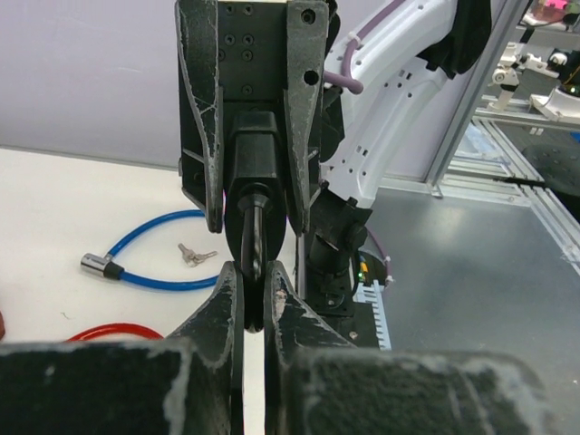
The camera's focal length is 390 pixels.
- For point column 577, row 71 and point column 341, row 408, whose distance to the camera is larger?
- point column 577, row 71
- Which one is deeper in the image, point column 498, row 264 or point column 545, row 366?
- point column 498, row 264
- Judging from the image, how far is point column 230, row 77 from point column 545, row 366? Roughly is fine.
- 592 mm
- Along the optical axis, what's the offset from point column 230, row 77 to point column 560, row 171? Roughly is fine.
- 1119 mm
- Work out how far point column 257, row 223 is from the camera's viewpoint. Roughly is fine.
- 138 mm
